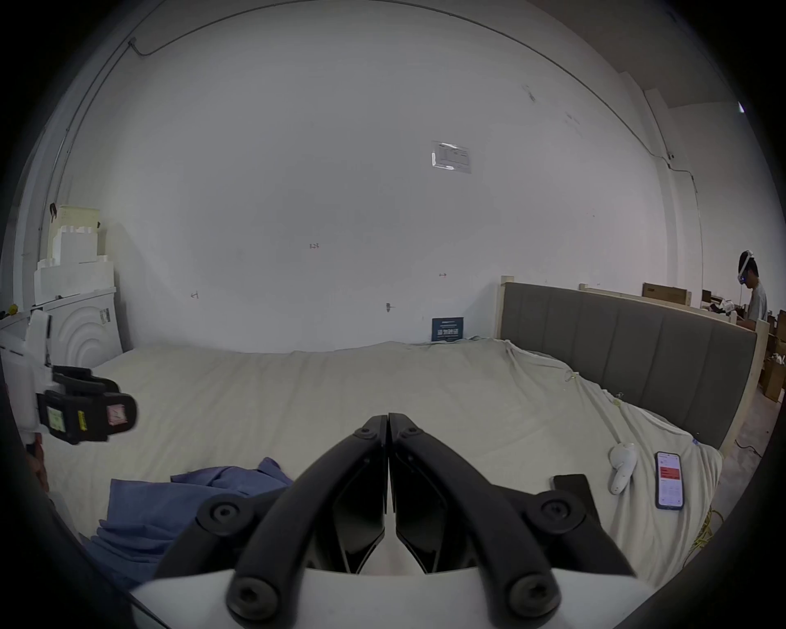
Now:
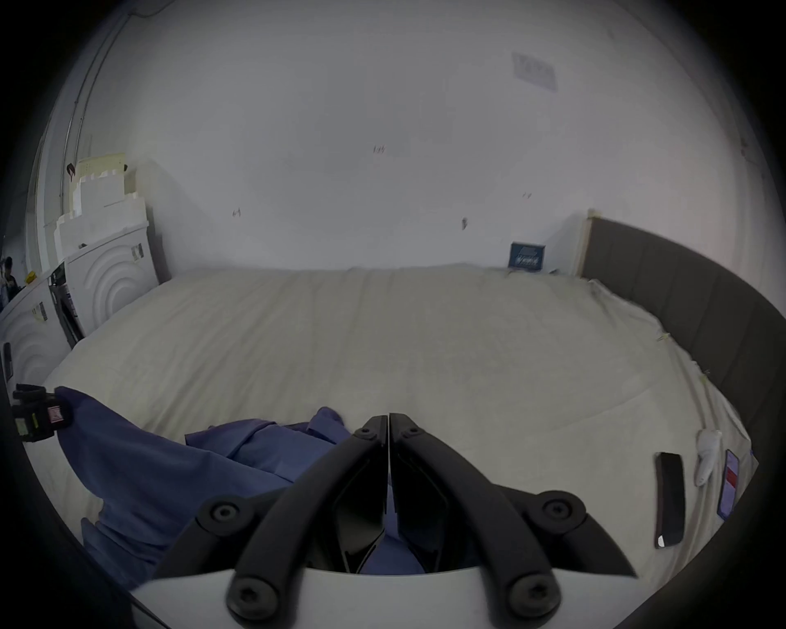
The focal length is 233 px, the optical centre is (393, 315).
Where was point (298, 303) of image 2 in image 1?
[248, 384]
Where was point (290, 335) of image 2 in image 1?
[242, 410]
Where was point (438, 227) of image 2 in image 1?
[365, 313]
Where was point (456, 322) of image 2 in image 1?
[371, 396]
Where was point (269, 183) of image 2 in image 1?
[223, 272]
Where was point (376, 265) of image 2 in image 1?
[314, 347]
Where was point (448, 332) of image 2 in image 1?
[363, 404]
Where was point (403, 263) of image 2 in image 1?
[338, 345]
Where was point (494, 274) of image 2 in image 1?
[416, 348]
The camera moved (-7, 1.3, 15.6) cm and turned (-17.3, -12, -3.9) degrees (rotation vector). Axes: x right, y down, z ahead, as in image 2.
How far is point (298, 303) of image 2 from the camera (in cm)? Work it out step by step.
In image 1: (248, 384)
Lens distortion: too large to triangulate
Depth ≈ 57.3 cm
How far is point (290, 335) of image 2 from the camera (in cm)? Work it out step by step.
In image 1: (242, 410)
Lens distortion: too large to triangulate
Depth ≈ 44.1 cm
